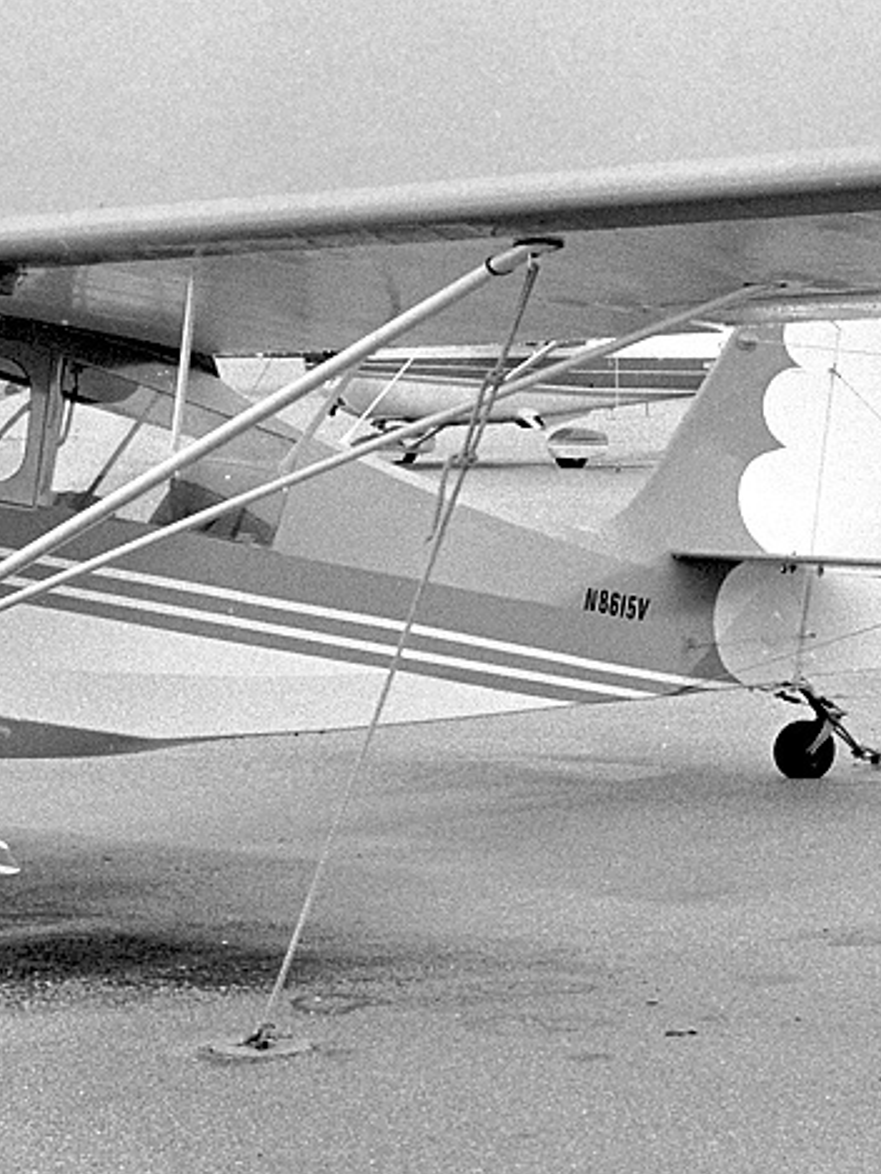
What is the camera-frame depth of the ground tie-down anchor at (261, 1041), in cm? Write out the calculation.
Opposite edges: (197, 1057), (312, 1043)
Real size across the line of sight ≈ 26.3 cm
Size in pixels = √((312 - 197)² + (1057 - 1043)²) = 116 px
Focal length ≈ 2780 px
Depth = focal length × real size / size in pixels = 2780 × 26.3 / 116 = 630.3 cm
